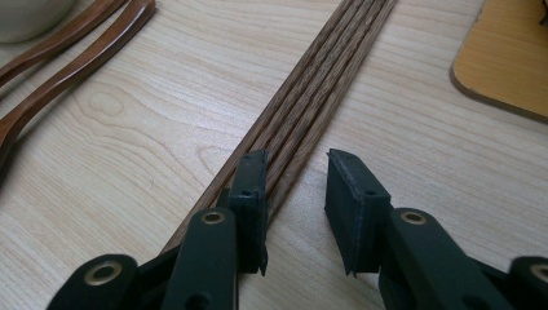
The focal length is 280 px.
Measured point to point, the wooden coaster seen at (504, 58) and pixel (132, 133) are 17.7 centimeters apart.
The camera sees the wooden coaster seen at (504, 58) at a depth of 12.2 centimeters.
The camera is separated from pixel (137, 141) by 13.9 centimeters.
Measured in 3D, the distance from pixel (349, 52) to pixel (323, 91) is 2.5 centimeters.
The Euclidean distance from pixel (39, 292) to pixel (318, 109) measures 14.2 centimeters.
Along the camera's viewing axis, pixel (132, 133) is 14.1 centimeters out.
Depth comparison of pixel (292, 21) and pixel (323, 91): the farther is pixel (292, 21).
